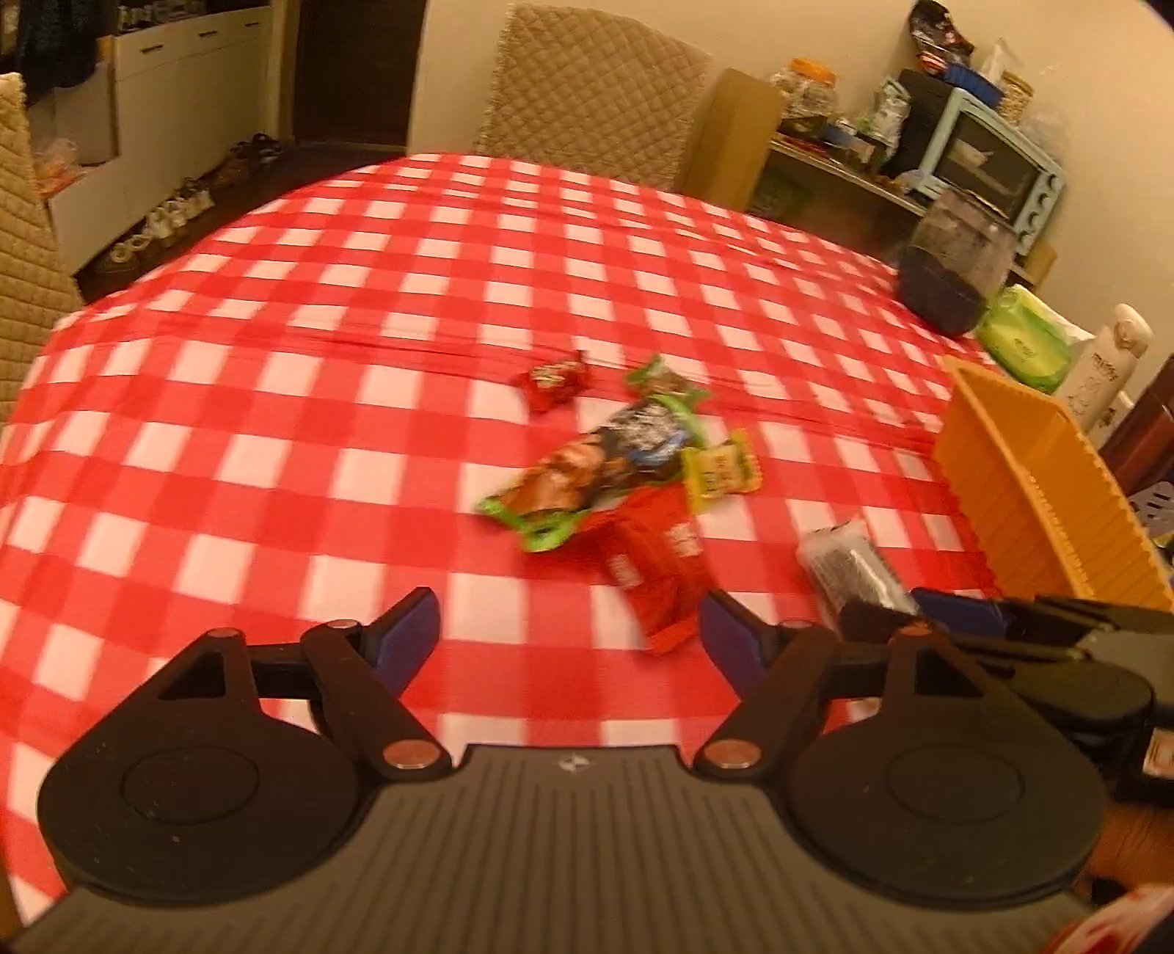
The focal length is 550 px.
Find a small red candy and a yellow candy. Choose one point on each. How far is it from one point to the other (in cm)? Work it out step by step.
Small red candy: pixel (555, 379), depth ≈ 26.7 cm
Yellow candy: pixel (720, 470), depth ≈ 25.0 cm
Gap across the image ≈ 8.9 cm
Depth gap = 26.7 − 25.0 = 1.7 cm
Distance = √(gap across the image² + depth gap²) = √(8.9² + 1.7²) = 9.1 cm
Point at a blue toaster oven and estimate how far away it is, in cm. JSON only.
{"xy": [991, 158], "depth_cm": 86.4}
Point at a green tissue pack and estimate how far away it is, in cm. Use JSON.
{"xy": [1028, 338], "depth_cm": 49.9}
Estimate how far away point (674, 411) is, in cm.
26.3
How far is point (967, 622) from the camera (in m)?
0.18
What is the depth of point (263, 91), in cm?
200.5
